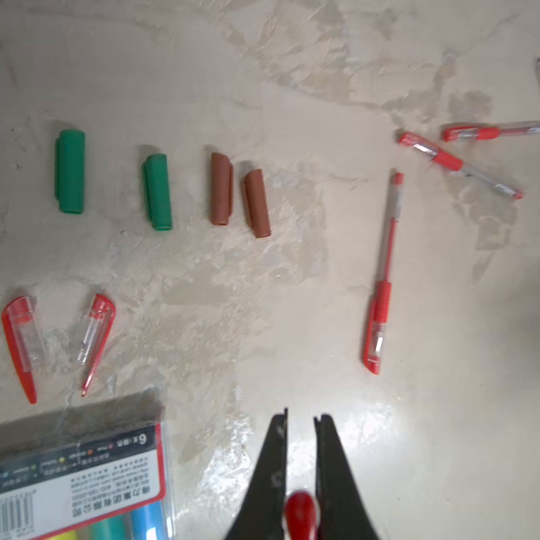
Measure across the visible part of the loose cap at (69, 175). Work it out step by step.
Real span ~ 4.5 cm
Edges: (69, 213), (70, 128)
Span in the image = sqrt((70 - 69)**2 + (213 - 128)**2) = 85 px
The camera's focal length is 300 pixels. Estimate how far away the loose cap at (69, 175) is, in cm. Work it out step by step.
Distance = focal length * real span / span in the image = 300 * 4.5 / 85 = 15.9 cm
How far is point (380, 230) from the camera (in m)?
0.245
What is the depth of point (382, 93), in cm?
25.6
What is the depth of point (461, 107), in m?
0.288
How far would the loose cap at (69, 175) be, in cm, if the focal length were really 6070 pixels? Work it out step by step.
Distance = focal length * real span / span in the image = 6070 * 4.5 / 85 = 321.4 cm
